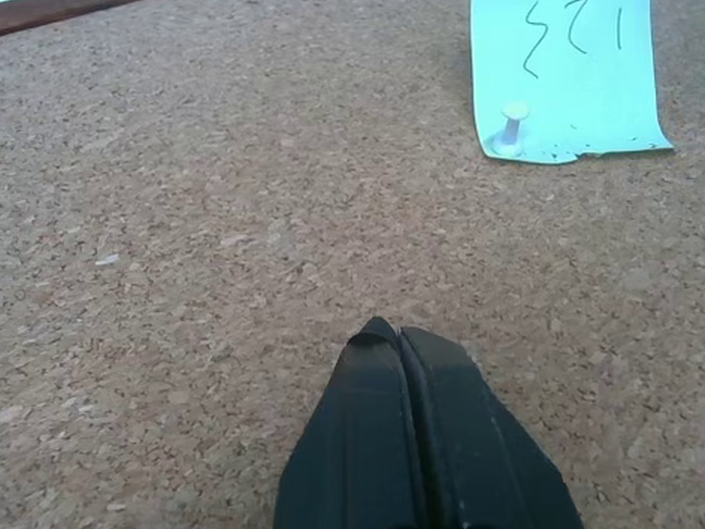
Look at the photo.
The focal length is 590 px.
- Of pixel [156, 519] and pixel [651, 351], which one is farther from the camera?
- pixel [651, 351]
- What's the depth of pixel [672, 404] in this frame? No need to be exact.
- approx. 10 cm
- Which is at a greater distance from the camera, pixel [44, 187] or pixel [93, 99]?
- pixel [93, 99]
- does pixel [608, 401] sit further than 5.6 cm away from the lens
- yes
